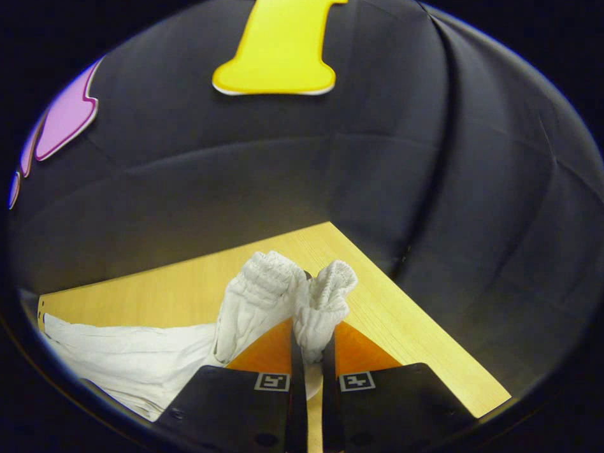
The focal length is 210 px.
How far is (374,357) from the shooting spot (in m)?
0.074

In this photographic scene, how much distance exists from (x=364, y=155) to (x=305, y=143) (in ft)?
0.483

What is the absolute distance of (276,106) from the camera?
0.857ft

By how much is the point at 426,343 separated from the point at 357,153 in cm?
41.8

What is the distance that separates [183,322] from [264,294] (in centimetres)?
21.6

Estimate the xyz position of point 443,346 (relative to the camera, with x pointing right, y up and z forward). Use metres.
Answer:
(0.213, -0.207, 0.199)

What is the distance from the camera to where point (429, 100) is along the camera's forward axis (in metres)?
0.340

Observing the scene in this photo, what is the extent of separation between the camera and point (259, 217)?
39.8 centimetres

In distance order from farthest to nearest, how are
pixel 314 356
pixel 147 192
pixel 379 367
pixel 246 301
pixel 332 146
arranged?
pixel 332 146 > pixel 147 192 > pixel 246 301 > pixel 314 356 > pixel 379 367

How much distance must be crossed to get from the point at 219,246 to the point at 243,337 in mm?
274

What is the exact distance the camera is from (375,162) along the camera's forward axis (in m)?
0.425

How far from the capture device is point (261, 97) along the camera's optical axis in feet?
0.788

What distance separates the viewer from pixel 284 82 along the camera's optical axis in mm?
221

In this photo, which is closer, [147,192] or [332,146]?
[147,192]

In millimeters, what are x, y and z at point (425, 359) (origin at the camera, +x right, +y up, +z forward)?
(172, -213, 187)

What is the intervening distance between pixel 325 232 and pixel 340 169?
0.167 m

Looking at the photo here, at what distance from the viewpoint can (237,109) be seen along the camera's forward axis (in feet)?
0.793

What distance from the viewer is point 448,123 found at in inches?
14.89

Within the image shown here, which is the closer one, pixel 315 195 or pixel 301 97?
pixel 301 97

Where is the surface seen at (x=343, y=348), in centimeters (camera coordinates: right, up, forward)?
(2.1, -7.2, 8.6)

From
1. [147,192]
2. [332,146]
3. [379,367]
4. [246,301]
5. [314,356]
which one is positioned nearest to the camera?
[379,367]

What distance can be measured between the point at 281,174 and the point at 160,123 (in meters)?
0.233
